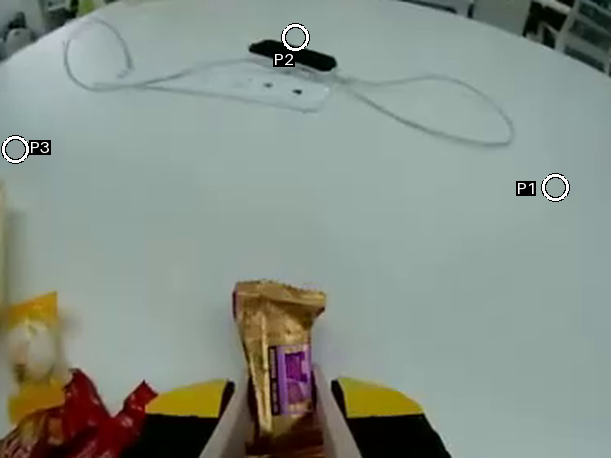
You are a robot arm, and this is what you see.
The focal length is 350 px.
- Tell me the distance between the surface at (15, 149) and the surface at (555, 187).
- 0.540 meters
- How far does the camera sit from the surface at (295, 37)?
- 0.454 meters
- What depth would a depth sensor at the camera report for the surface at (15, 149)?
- 0.274 meters
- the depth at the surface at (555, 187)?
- 0.265 meters
